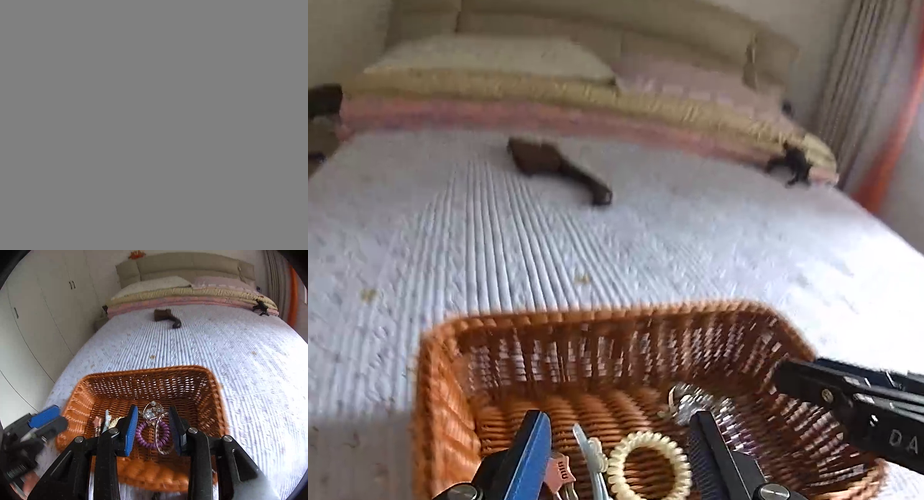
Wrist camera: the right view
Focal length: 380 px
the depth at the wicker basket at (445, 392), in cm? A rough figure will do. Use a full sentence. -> The distance from the camera to the wicker basket at (445, 392) is 19 centimetres.
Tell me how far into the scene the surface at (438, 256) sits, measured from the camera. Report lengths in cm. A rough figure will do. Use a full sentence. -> The z-distance from the camera to the surface at (438, 256) is 39 centimetres.
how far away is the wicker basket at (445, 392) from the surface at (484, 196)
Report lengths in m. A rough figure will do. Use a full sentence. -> Measured in 3D, the distance from the surface at (484, 196) to the wicker basket at (445, 392) is 0.41 metres.
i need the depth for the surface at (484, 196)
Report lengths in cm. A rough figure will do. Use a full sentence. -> The distance between the lens and the surface at (484, 196) is 55 centimetres.
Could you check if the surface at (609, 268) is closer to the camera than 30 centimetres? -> No.
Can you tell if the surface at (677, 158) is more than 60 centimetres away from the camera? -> Yes.
